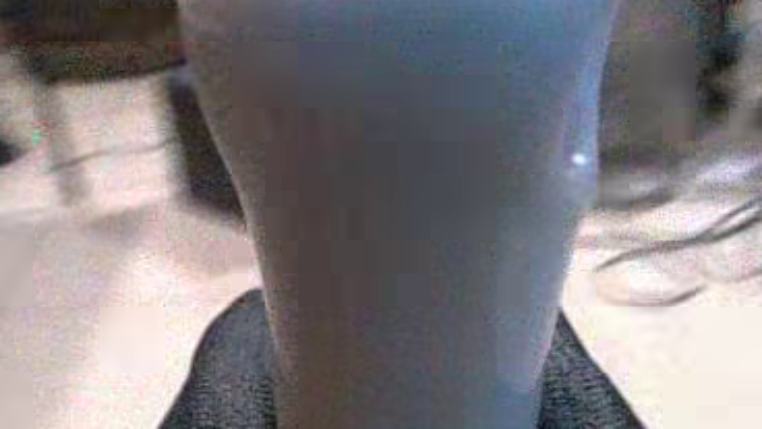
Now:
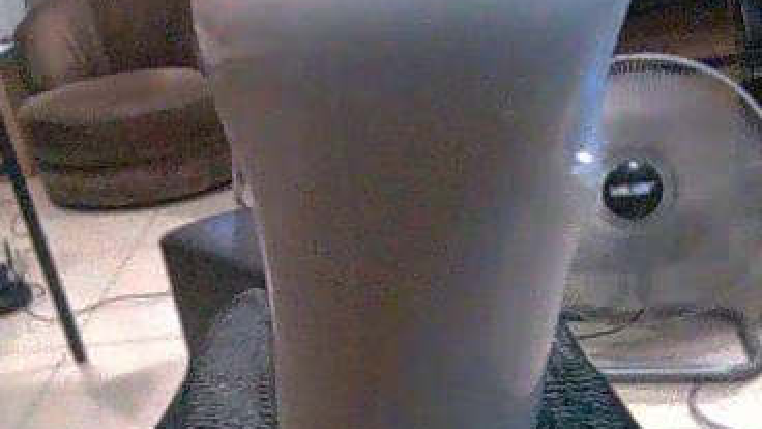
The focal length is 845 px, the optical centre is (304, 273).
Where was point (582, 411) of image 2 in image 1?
on the gripper
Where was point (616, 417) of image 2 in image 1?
on the gripper
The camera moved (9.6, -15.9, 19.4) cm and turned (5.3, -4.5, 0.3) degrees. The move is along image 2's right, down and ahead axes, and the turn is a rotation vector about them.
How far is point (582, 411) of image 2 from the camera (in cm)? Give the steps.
Same point in image 1: it moves with the camera, so can't triangulate
Depth by eye ≈ 7.0 cm
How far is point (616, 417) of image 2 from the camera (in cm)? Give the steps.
Same point in image 1: it moves with the camera, so can't triangulate
Depth by eye ≈ 7.1 cm
